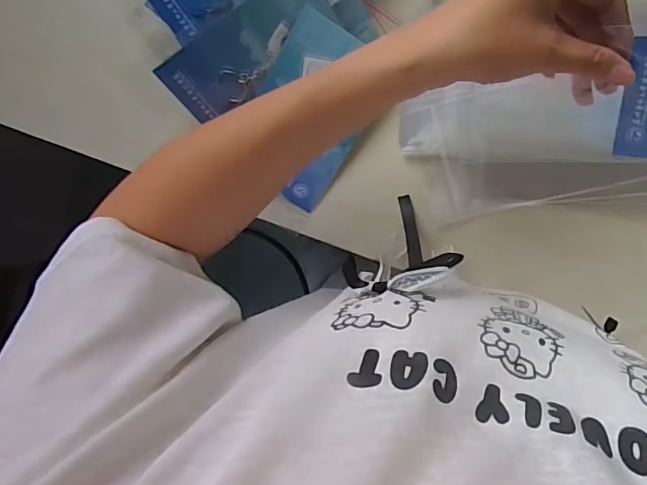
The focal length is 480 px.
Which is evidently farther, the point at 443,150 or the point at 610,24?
the point at 443,150

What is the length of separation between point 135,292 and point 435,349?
152 mm

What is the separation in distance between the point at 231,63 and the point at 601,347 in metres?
0.322

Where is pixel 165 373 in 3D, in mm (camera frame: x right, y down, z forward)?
(-65, 56, 234)

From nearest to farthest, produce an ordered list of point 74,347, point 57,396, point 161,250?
point 57,396
point 74,347
point 161,250

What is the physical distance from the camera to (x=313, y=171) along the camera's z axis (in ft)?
1.295

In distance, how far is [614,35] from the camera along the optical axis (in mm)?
233

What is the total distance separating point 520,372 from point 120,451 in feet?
0.559

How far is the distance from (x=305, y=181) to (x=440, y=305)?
18.1 centimetres

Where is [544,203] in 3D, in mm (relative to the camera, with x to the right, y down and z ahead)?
(171, -30, 344)

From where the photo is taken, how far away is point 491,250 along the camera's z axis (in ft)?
1.180

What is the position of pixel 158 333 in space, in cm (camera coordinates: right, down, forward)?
(-7.5, 4.3, 25.4)

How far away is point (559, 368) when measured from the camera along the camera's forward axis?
0.228 meters

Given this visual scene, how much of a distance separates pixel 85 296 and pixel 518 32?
25.0 cm

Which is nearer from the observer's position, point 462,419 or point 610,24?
point 462,419

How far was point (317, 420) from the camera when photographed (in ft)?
0.661

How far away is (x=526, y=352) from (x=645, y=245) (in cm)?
17.3

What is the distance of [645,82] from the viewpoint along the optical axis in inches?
9.49

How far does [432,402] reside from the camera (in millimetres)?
204

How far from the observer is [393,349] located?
22.6 centimetres

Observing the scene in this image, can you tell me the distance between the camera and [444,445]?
19.2 cm

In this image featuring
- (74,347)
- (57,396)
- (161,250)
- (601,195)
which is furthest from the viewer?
(601,195)

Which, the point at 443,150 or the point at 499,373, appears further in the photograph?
the point at 443,150
